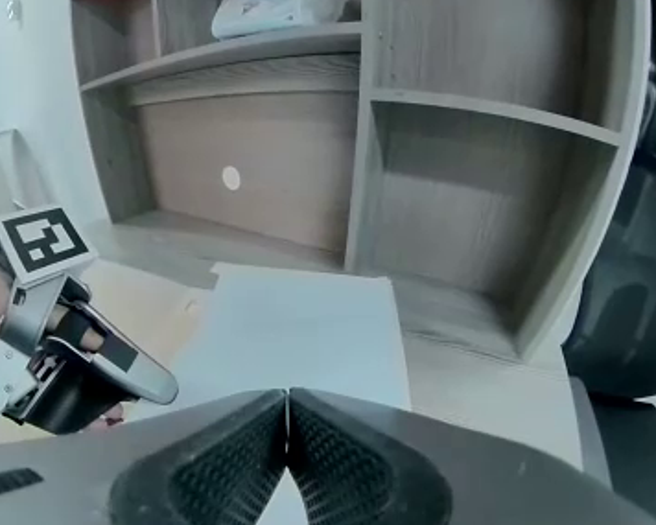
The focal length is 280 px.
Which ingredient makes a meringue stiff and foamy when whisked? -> Egg whites
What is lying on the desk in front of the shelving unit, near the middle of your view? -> A large white sheet is lying on the desk in front of the shelves.
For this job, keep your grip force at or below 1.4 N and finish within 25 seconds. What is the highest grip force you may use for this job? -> The highest grip force you may use is 1.4 N.
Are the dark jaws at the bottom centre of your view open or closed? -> Closed
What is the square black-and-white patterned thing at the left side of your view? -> It is a printed marker tag attached to a gripper device.
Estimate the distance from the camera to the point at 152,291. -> 36.9 cm
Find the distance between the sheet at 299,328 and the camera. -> 28.4 cm
